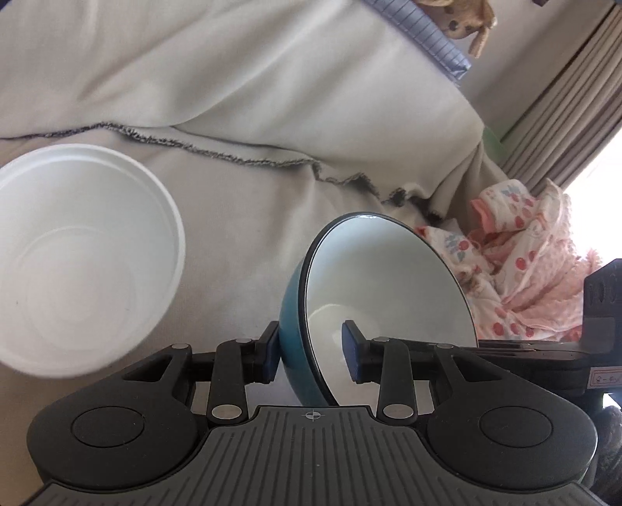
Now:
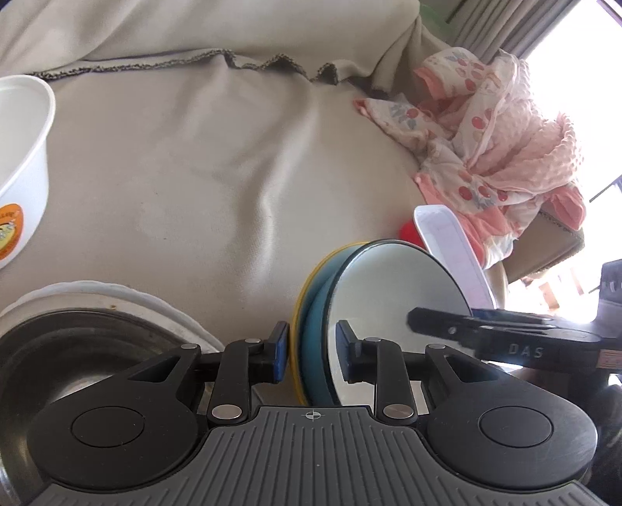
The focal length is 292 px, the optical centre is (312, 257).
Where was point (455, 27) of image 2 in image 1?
[508, 149]
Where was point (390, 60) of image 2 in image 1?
[450, 184]
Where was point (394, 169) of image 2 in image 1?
hidden
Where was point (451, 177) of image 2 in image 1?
[489, 313]
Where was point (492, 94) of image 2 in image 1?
[538, 236]
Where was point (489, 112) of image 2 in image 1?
[532, 254]
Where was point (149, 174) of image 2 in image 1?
[250, 303]
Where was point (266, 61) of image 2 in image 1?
[347, 177]
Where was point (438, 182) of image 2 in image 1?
[476, 316]
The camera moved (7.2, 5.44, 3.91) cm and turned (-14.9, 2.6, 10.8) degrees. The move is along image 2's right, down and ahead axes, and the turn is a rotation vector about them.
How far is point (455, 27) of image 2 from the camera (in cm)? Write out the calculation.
Match in image 1: (508, 149)
Lens distortion: too large to triangulate
Estimated depth ≈ 57.9 cm
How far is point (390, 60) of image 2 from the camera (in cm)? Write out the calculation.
Match in image 1: (450, 184)
Lens distortion: too large to triangulate
Estimated depth ≈ 51.2 cm
